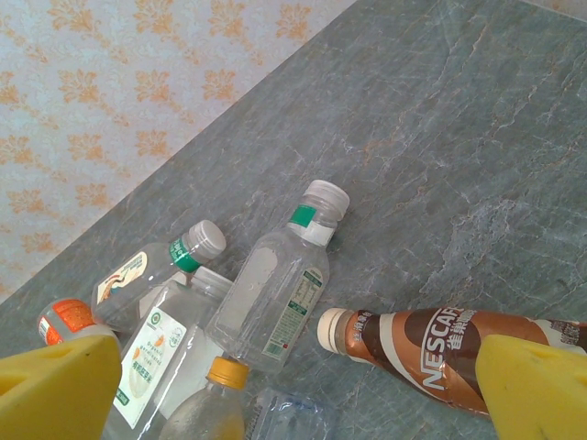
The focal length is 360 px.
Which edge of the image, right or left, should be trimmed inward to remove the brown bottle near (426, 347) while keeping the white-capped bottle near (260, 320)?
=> Right
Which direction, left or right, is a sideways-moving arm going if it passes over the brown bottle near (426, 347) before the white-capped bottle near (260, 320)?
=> Left
